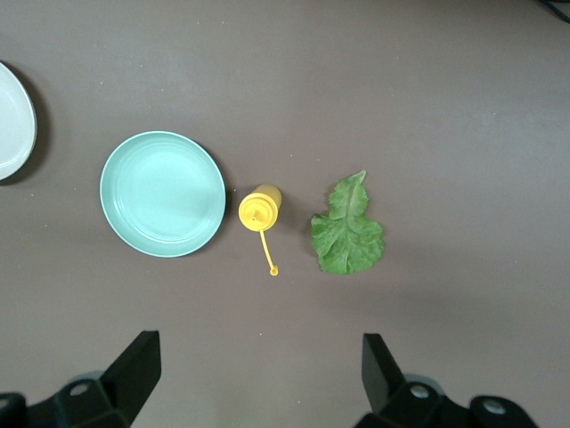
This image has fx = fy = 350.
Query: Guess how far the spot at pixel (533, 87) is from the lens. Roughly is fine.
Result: 51 centimeters
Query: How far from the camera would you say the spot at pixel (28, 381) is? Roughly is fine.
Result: 64 centimeters
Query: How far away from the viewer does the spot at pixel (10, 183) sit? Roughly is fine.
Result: 56 centimeters
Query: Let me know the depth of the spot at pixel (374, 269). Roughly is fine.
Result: 58 centimeters
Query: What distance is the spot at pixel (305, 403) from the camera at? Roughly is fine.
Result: 63 centimeters
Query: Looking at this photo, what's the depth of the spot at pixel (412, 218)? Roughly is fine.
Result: 56 centimeters
